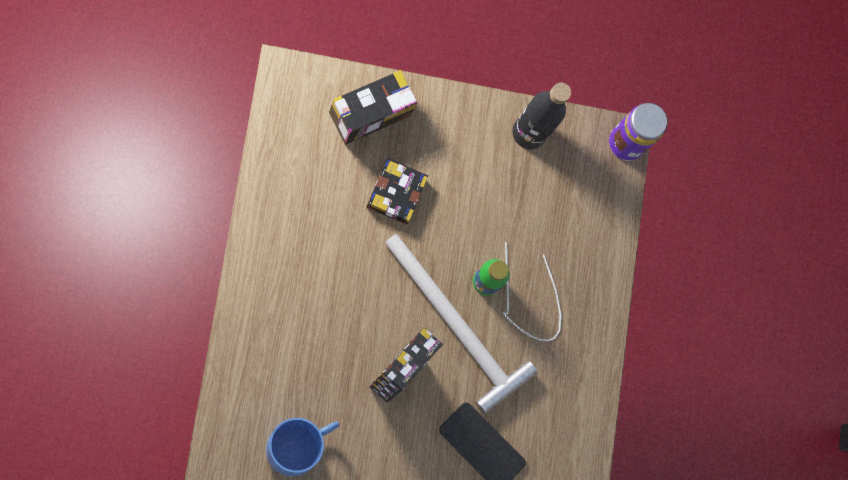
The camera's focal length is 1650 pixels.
d(the jar @ x=638, y=131, the bottle @ x=541, y=117): 16 centimetres.
estimated depth of the box @ x=372, y=107: 268 centimetres.
the bottle @ x=541, y=117 observed depth: 264 centimetres.
camera range to point x=181, y=412: 350 centimetres.
spatial distance the box @ x=372, y=107 to point x=117, y=46: 115 centimetres.
